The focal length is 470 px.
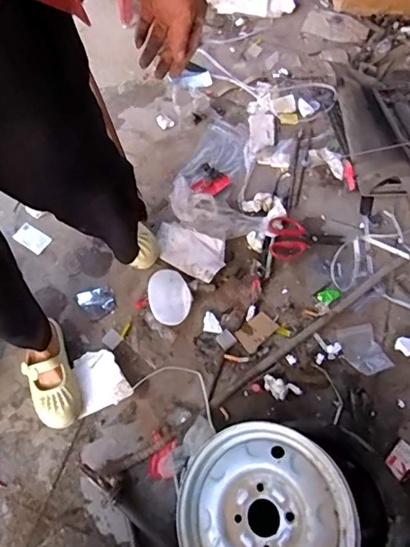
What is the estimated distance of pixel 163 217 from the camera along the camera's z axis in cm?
128.3

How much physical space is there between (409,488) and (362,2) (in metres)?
1.288

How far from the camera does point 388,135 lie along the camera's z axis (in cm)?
130.2

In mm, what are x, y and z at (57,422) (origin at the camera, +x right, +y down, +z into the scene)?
(-312, 312, 1008)

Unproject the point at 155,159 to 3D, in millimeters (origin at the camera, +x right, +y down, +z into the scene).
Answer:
(-144, -329, 1338)

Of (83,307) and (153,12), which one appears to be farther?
(83,307)

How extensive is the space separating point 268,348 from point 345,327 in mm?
194

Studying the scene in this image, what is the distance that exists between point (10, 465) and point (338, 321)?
0.799 meters

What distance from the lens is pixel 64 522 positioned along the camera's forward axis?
3.198 feet

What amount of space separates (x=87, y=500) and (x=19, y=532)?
0.460ft

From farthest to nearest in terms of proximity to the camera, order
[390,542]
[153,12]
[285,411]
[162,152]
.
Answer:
[162,152], [285,411], [390,542], [153,12]

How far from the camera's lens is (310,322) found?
3.830ft

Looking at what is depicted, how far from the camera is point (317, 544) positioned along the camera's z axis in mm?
852

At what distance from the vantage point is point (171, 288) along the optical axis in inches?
44.65

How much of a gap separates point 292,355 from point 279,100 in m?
0.773

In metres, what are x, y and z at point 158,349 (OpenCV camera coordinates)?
(-0.110, 0.175, 1.118)

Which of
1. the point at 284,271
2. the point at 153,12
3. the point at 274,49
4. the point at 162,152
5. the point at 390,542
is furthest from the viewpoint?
the point at 274,49

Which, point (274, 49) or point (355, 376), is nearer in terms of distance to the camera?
point (355, 376)

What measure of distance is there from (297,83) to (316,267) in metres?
0.612

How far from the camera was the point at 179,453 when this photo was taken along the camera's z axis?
102.4 centimetres

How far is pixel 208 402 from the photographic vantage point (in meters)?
1.077

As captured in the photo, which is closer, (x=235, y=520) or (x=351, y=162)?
(x=235, y=520)

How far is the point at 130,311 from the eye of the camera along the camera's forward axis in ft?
3.767
